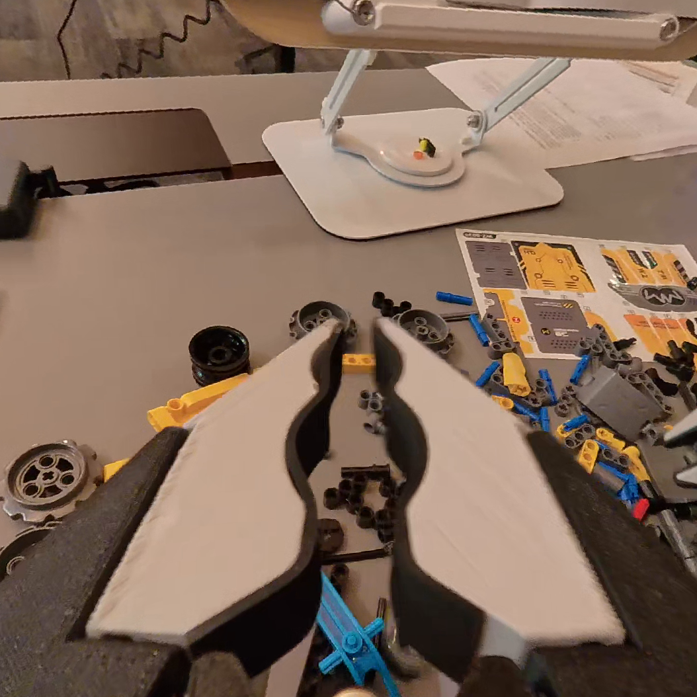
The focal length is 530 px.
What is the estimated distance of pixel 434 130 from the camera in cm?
50.1

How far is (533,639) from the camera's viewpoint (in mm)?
60

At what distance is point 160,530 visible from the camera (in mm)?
76

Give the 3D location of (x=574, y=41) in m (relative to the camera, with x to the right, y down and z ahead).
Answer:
(0.131, -0.175, 0.316)

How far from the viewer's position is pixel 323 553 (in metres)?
0.226

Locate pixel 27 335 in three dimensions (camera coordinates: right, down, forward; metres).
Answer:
(-0.172, -0.005, 0.293)

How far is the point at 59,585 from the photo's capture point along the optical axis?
0.223 ft

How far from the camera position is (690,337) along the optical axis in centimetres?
35.5

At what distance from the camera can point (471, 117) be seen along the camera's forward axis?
18.91 inches

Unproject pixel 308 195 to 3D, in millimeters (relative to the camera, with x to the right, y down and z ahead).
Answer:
(-30, -113, 410)

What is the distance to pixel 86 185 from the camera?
1.309 ft

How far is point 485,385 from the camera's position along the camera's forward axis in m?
0.303
